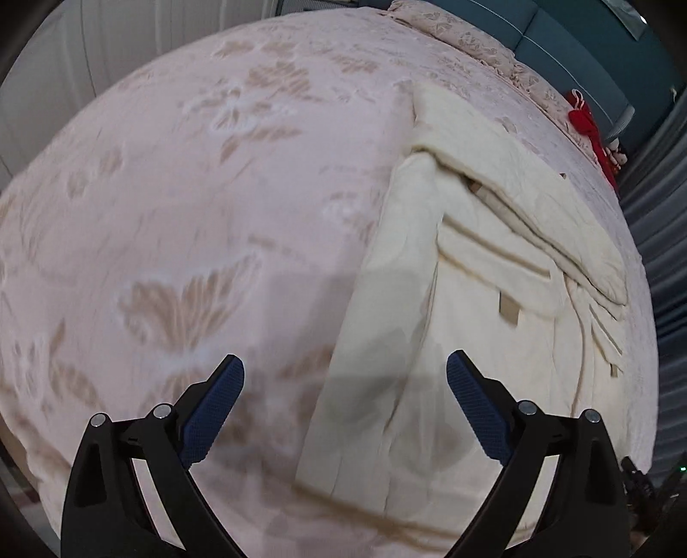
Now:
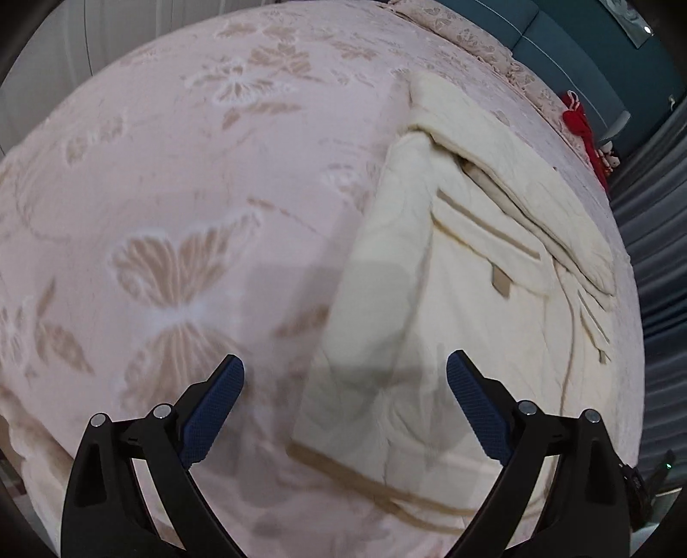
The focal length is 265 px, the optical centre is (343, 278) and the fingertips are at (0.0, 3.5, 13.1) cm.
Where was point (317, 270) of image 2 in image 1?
[320, 310]
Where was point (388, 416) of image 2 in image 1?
[390, 450]
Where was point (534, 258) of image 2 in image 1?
[544, 277]
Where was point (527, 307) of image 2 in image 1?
[535, 332]
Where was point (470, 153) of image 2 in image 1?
[476, 171]
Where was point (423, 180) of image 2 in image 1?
[427, 207]
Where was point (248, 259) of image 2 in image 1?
[250, 302]
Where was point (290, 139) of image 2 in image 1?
[290, 168]
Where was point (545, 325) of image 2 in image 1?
[554, 347]
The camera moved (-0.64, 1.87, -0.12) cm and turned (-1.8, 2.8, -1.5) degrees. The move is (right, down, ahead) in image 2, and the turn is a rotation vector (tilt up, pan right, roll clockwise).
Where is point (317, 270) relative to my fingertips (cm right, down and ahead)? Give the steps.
Same point in image 1: (320, 310)
Lens distortion: small
Without the rotation = (320, 310) rotated by (1.8, -2.8, 1.5) degrees = (306, 301)
Shift in y = 301 - 270 = 31 px
Pixels from centre = 301 - 278 = 23 px
Depth = (focal length · move down - pixels from centre · move ahead) / shift = (265 · 1.87 - 23 · (-0.12)) / 31 = (495.55 - (-2.76)) / 31 = 498.31 / 31 = 16.1 cm
Right of the camera = (x - centre x) · depth / focal length = (317 - 343) · 16.1 / 265 = -1.6 cm
Down from the camera = (y - centre y) · depth / focal length = (270 - 278) · 16.1 / 265 = -0.5 cm
From the fingertips = (right, down, depth) - fingertips = (-1.6, -0.5, 16.1) - (0.0, 3.5, 13.1) = (-1.6, -4.0, 3.0) cm
If I closed now, would that point be between the fingertips? no
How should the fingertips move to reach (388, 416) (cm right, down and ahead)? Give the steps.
Same point in image 1: (390, 450)
Lens distortion: too large to triangulate
Estimated depth ≈ 11.9 cm
Right of the camera ≈ 2.3 cm
Down from the camera ≈ 6.9 cm
From the fingertips = (right, down, depth) - fingertips = (2.3, 6.9, 11.9) - (0.0, 3.5, 13.1) = (2.3, 3.4, -1.2) cm
If I closed now, would that point be between the fingertips? no
